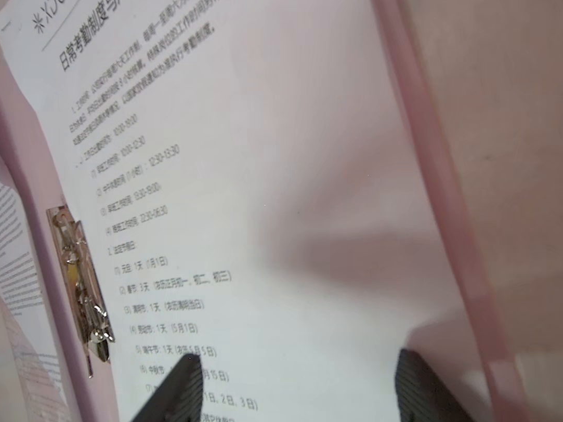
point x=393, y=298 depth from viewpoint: 10 cm
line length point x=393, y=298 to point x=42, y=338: 33 cm
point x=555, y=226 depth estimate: 7 cm
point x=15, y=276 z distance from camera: 33 cm
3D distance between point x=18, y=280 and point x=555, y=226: 39 cm
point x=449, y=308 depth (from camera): 9 cm
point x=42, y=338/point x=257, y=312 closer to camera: point x=257, y=312
